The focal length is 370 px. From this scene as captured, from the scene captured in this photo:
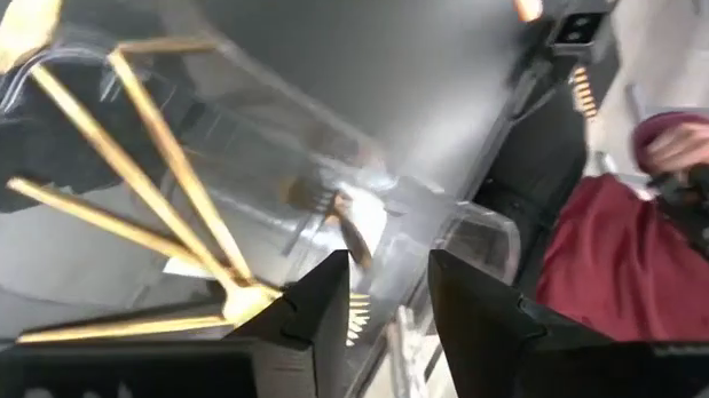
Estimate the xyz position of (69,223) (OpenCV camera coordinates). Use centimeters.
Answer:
(-12.8, 1.1, 16.5)

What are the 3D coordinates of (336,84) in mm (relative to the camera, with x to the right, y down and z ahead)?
(-12, -74, 240)

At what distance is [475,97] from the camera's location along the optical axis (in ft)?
1.089

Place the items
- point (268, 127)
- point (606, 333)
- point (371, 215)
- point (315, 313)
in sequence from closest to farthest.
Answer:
point (315, 313) → point (268, 127) → point (371, 215) → point (606, 333)

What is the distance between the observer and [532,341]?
0.057m

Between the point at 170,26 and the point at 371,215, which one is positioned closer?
the point at 170,26

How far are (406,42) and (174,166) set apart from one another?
17.9 cm

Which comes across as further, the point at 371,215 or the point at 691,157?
the point at 691,157

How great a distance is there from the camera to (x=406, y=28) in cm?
26.5

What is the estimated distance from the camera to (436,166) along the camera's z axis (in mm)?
322

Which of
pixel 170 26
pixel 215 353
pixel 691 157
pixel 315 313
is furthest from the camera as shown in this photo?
pixel 691 157

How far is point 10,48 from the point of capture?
0.143 meters

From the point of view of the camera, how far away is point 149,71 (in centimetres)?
17.5

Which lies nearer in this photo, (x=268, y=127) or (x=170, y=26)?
(x=170, y=26)

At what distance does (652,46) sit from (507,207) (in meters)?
2.983

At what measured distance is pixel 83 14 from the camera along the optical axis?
0.156m

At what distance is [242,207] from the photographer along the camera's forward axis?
0.710 feet

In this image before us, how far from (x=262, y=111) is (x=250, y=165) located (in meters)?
0.032

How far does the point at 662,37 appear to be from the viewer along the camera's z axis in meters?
2.743

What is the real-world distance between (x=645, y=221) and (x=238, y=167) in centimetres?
68.0

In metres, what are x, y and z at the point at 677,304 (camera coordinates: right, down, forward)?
(0.474, 0.156, 0.535)

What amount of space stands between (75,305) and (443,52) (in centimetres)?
28.8

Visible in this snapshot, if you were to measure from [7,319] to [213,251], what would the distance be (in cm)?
8.8
